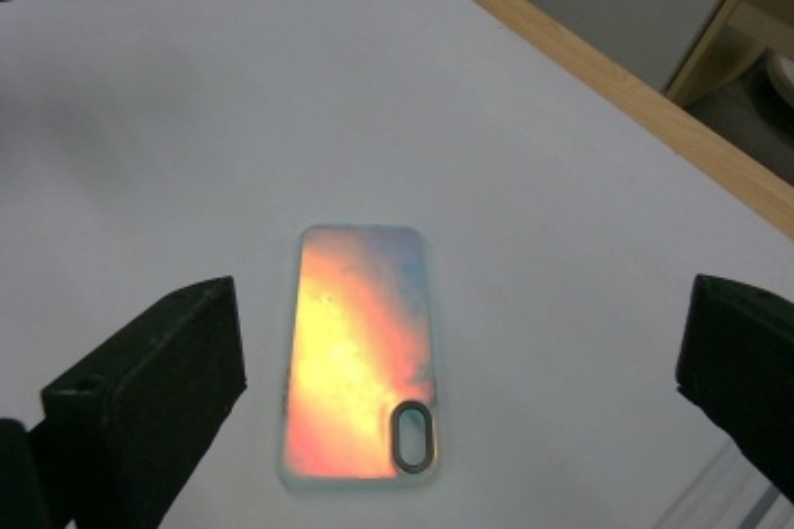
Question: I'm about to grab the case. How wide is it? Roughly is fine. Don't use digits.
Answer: Seventy-one millimetres

